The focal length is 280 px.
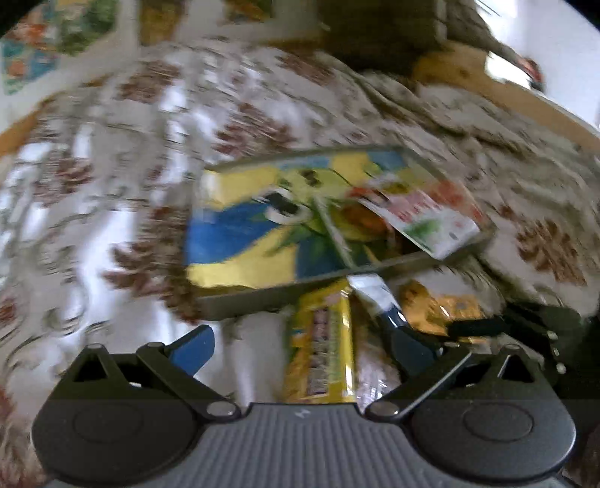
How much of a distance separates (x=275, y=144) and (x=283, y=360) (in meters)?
0.414

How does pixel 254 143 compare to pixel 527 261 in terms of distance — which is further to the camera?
pixel 254 143

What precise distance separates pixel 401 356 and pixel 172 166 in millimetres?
417

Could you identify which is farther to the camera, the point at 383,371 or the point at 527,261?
the point at 527,261

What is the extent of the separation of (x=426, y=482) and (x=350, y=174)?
1.400 feet

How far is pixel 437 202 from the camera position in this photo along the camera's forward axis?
0.325m

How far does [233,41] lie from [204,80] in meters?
0.223

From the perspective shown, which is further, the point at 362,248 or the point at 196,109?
the point at 196,109

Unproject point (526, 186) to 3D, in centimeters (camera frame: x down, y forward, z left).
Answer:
(-13.1, 36.2, -39.5)

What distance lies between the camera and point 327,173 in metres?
0.417

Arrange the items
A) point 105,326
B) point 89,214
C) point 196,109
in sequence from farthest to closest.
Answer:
1. point 196,109
2. point 89,214
3. point 105,326

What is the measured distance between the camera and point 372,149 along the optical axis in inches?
17.69

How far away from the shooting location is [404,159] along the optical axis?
45.1cm

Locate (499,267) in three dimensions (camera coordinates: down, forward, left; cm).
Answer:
(0.9, 28.3, -24.3)

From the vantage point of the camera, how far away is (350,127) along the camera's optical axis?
1.761 feet

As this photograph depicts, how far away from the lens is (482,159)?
40.8cm

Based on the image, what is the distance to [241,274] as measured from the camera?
273mm

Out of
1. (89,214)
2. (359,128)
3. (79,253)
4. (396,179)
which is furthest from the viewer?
(359,128)

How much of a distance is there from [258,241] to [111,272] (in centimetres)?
16.8

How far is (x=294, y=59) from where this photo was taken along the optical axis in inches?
23.07

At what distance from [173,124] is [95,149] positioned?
0.155 m

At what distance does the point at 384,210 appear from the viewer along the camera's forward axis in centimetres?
30.0

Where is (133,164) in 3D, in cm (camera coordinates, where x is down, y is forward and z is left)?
(-15.8, 37.7, 28.1)
